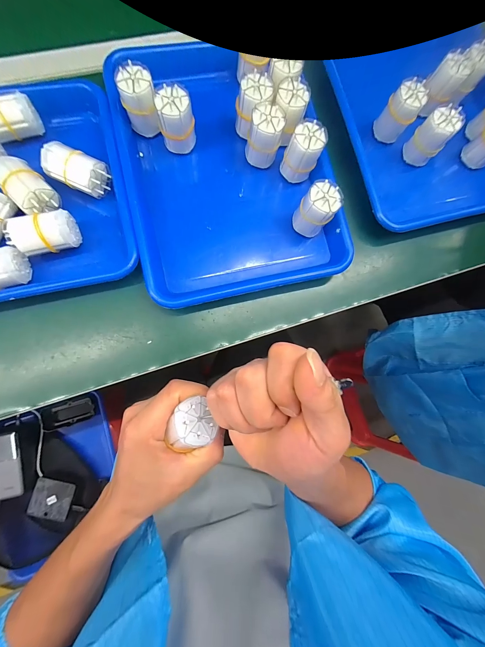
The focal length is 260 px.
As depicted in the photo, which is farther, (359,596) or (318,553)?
(318,553)

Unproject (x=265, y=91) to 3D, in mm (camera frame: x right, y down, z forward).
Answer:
(26, -261, 288)

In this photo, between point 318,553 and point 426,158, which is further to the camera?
point 426,158

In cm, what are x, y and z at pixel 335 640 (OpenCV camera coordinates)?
(6.4, 21.9, 17.7)

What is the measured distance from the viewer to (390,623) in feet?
0.576

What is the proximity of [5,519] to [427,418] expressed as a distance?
914 mm

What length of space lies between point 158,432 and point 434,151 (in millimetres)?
460

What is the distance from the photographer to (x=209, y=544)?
0.987 ft

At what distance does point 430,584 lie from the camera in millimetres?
208

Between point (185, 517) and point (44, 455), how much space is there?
422 mm

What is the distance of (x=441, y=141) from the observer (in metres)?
0.315

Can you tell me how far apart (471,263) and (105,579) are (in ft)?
1.939

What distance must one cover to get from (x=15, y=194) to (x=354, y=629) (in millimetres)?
478

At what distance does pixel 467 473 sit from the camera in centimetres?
56.1

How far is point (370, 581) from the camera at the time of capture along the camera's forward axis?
197 millimetres

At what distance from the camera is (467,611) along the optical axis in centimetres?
18.3

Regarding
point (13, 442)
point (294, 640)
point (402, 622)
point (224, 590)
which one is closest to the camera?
point (402, 622)

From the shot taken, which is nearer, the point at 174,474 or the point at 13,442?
the point at 174,474

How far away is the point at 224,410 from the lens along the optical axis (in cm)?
17.0

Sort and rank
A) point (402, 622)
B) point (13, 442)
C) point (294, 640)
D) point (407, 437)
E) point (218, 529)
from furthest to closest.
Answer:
point (407, 437) → point (13, 442) → point (218, 529) → point (294, 640) → point (402, 622)

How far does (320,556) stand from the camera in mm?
222

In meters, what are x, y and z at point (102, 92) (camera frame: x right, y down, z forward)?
(-0.166, -0.274, 0.304)

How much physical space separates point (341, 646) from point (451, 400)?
1.606ft
